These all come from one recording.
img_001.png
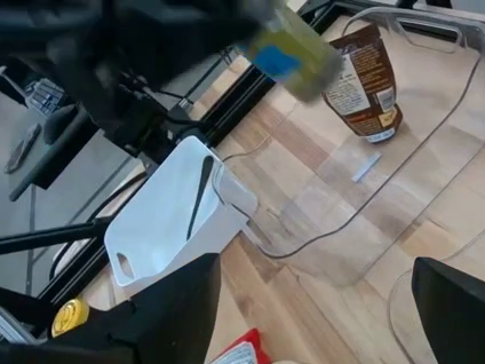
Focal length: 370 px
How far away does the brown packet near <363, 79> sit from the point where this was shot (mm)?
373 mm.
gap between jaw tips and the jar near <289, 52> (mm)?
174 mm.
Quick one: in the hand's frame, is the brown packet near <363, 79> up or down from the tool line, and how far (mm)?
Up by 45 mm.
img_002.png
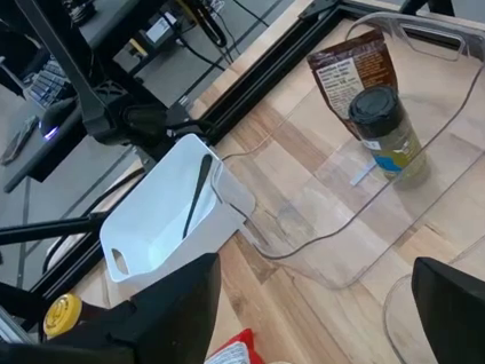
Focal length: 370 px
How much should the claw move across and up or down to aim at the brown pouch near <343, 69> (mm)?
Right by 49 mm / up by 55 mm.
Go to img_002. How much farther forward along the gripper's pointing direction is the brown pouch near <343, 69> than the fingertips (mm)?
300 mm.
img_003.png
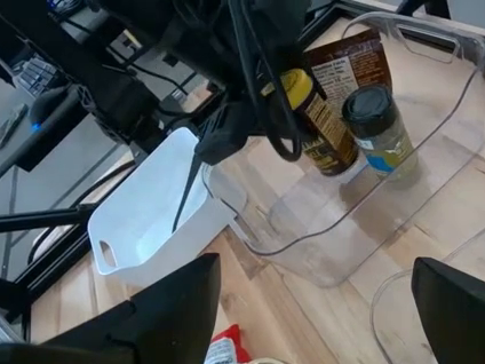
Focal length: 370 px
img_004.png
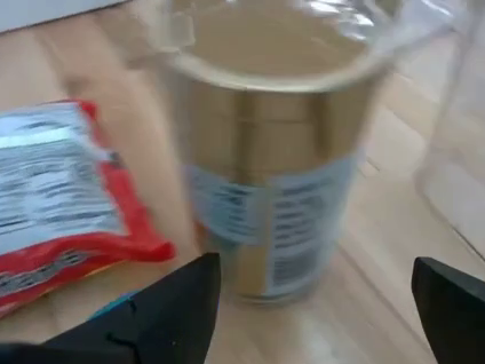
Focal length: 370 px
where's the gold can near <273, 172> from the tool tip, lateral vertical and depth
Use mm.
Left by 13 mm / up by 32 mm / back by 9 mm.
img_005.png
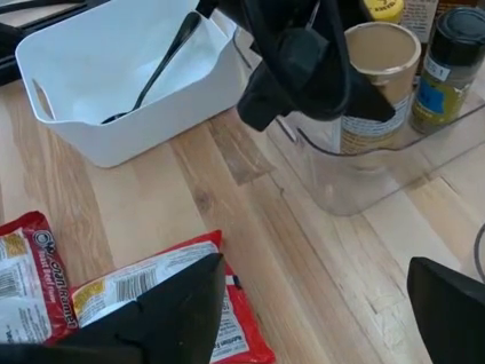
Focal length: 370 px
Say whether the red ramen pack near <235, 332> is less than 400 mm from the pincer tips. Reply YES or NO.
YES.
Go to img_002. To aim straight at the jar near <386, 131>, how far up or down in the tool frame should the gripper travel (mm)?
Up by 5 mm.
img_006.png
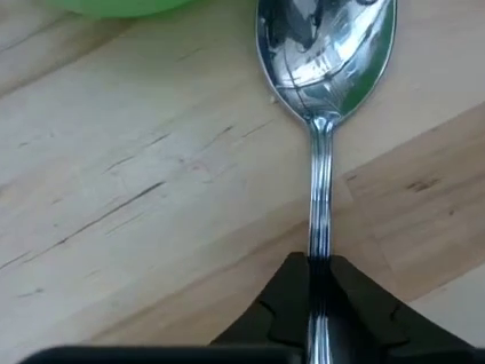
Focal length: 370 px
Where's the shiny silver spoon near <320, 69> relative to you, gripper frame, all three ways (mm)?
Right by 0 mm / up by 56 mm / forward by 18 mm.
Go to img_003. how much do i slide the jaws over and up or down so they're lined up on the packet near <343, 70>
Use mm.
Right by 49 mm / up by 54 mm.
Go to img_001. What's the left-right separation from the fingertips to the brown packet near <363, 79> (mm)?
Right by 69 mm.
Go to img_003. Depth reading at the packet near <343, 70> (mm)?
371 mm.
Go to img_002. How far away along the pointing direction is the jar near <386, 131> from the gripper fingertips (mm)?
228 mm.
